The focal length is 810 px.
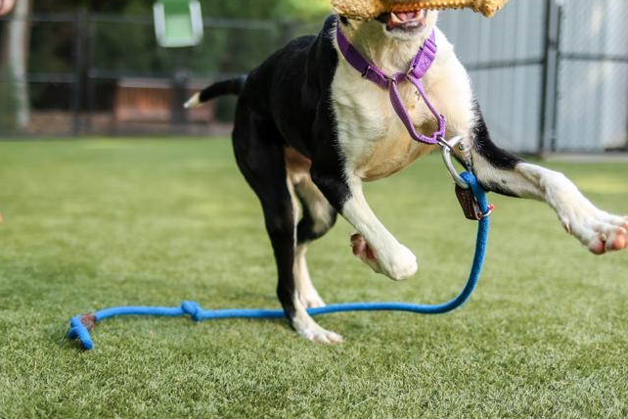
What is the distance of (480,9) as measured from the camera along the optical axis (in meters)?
2.09

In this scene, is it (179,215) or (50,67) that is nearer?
(179,215)

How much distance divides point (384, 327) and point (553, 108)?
7584 mm

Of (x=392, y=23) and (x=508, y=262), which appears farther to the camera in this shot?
(x=508, y=262)

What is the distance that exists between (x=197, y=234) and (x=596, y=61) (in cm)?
673

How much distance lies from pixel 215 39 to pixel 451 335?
674 inches

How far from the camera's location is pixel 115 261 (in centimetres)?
343

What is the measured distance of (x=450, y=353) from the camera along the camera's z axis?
2.17m

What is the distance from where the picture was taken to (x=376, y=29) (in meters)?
2.14

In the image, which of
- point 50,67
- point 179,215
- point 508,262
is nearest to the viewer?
point 508,262

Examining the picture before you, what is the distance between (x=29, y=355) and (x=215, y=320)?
24.7 inches

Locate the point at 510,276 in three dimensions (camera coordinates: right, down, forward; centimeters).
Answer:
(76, 26, 325)

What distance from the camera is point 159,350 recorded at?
2129 millimetres

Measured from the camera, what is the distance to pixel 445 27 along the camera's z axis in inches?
486

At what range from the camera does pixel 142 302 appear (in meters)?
2.74

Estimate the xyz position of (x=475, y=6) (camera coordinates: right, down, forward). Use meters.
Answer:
(0.41, -0.52, 2.09)

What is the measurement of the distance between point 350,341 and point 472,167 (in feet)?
1.95

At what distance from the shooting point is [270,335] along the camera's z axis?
2368 millimetres

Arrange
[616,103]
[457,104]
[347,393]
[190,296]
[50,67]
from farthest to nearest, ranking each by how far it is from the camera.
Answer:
[50,67] → [616,103] → [190,296] → [457,104] → [347,393]

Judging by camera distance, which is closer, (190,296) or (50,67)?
(190,296)

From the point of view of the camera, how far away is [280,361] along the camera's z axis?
6.80 ft

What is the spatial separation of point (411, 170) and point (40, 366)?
6.58 m

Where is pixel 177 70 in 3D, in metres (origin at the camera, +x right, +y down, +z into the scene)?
(-3.03, -3.08, 17.89)
